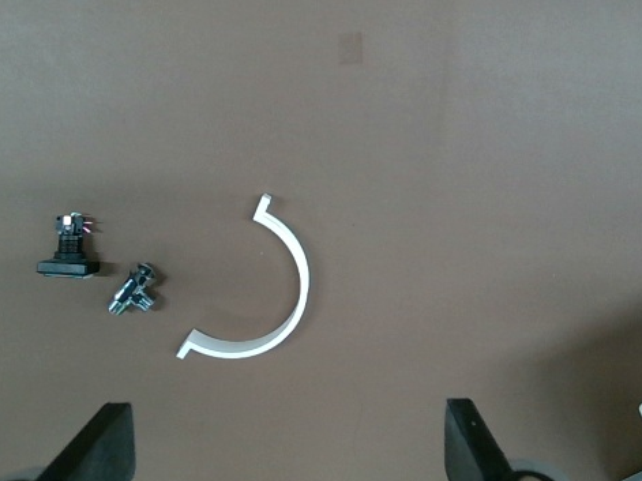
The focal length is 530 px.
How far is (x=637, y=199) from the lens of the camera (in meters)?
0.53

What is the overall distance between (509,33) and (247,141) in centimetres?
27.4

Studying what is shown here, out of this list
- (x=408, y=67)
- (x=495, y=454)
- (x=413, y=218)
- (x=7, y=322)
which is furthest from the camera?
(x=7, y=322)

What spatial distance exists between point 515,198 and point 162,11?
0.39 m

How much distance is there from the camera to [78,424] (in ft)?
1.98

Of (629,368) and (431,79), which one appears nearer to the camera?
(431,79)

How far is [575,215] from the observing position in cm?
53.6

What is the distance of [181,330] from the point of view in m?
0.57

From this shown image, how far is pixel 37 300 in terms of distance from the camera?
568 mm

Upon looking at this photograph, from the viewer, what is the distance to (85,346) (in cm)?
58.0

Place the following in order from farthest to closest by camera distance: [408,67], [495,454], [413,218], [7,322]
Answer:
[7,322]
[413,218]
[408,67]
[495,454]

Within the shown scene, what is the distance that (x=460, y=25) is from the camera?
19.37 inches

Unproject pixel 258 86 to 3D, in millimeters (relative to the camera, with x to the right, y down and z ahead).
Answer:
(-61, -151, 510)

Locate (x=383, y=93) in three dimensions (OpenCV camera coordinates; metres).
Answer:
(0.062, -0.144, 0.509)

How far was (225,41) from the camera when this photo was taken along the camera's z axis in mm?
500

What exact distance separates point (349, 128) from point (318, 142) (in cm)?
3.4

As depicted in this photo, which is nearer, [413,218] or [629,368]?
[413,218]

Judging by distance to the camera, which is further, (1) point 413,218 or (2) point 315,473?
(2) point 315,473

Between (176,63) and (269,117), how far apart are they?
0.10 m

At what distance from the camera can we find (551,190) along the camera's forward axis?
53.0 centimetres

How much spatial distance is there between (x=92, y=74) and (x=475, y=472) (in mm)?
514

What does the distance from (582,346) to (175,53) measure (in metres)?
0.52

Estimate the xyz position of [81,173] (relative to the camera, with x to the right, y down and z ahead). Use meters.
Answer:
(-0.243, -0.068, 0.534)
